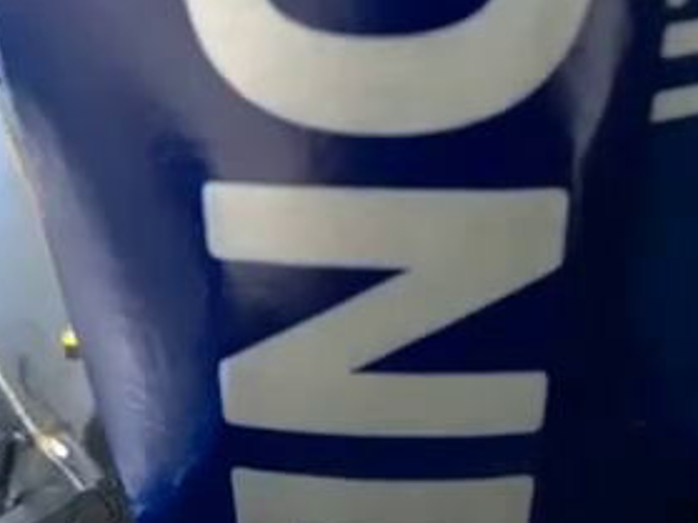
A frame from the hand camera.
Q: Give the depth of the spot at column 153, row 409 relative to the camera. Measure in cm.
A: 6.1 cm
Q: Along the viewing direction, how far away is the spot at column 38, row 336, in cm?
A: 274.0 cm
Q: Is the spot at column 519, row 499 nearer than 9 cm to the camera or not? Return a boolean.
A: True
